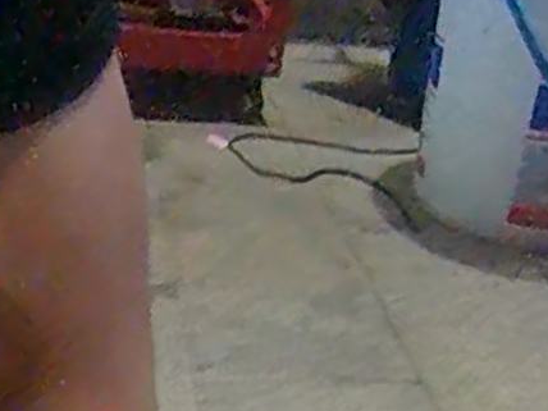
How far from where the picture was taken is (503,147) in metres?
1.047

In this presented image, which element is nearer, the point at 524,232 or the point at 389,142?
the point at 524,232

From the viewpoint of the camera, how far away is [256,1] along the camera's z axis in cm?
135.4

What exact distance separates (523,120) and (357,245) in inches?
8.76

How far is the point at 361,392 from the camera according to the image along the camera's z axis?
2.713ft

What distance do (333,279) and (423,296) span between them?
0.321 ft

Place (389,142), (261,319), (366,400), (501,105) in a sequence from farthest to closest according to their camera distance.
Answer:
(389,142) > (501,105) > (261,319) > (366,400)

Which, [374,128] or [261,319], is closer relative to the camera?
[261,319]

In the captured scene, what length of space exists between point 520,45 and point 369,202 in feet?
0.857

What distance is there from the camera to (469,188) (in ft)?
3.805

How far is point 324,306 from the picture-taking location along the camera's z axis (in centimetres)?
93.5

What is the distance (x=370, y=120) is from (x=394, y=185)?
180 millimetres

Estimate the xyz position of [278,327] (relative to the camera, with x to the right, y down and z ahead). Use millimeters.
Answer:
(4, 115, 898)

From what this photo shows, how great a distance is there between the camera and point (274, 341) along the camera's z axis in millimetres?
882

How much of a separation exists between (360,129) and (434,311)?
0.447 m

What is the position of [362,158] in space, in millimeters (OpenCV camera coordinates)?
(116, -62, 1223)

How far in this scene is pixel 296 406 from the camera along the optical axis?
0.811 m

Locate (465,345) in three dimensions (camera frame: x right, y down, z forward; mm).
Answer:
(175, 128, 870)

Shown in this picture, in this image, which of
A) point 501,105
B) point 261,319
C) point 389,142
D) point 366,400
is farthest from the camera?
point 389,142

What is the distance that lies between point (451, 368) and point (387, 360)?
0.058m

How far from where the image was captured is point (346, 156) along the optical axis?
1.188 metres

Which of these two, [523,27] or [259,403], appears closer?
[259,403]

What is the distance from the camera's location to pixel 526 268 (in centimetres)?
113.1
